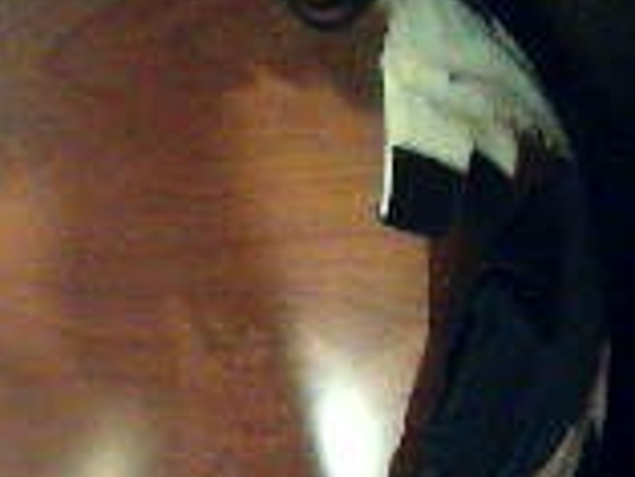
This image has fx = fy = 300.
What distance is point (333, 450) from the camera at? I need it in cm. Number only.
14.9
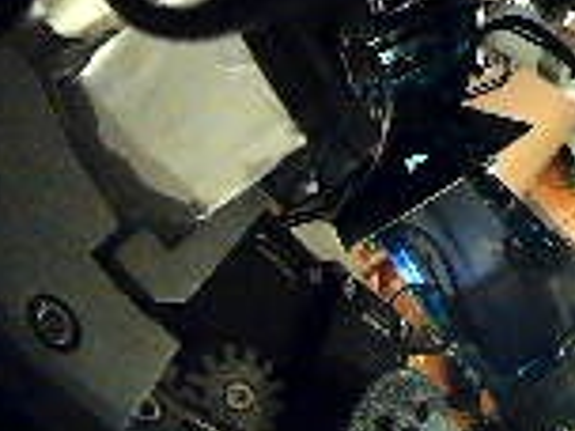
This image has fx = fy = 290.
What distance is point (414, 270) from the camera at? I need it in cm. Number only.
74.2
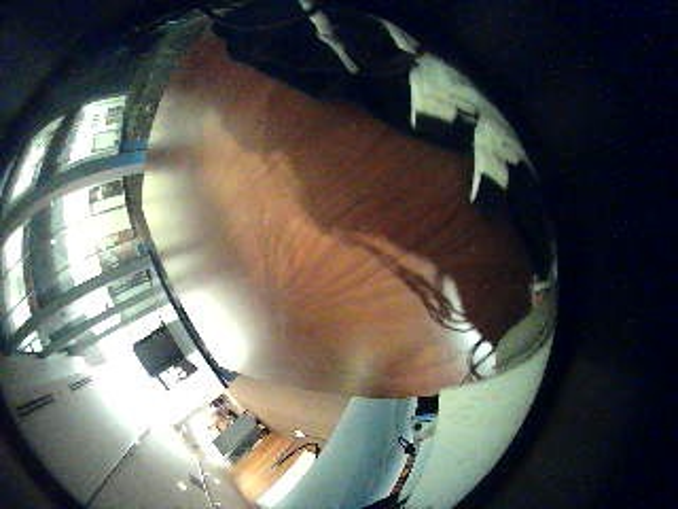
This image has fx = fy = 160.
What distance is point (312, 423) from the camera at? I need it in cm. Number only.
192.3
